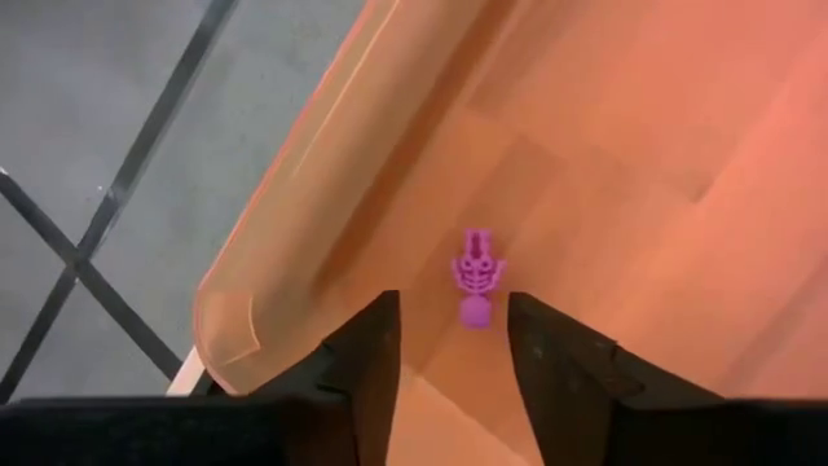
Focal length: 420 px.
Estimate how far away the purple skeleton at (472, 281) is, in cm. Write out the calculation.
Actual size ~ 3.3 cm
Edge pixels: (462, 321), (487, 231)
Size in the image = sqrt((487 - 462)**2 + (321 - 231)**2) = 93 px
Distance = focal length * actual size / size in the image = 420 * 3.3 / 93 = 14.9 cm
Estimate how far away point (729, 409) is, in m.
0.040
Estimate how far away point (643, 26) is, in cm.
14.5
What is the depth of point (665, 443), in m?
0.049
